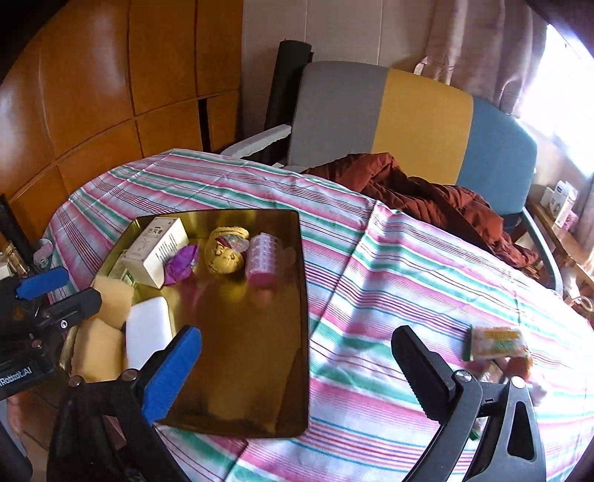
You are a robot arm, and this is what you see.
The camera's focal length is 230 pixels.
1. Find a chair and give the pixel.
column 427, row 122
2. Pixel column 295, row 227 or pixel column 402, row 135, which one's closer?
pixel column 295, row 227
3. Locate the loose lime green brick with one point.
No loose lime green brick in view.
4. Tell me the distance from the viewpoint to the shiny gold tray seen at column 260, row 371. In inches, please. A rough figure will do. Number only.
8
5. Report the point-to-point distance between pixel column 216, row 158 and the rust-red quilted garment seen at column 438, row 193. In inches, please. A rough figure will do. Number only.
24
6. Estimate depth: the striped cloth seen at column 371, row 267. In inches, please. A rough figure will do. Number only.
13
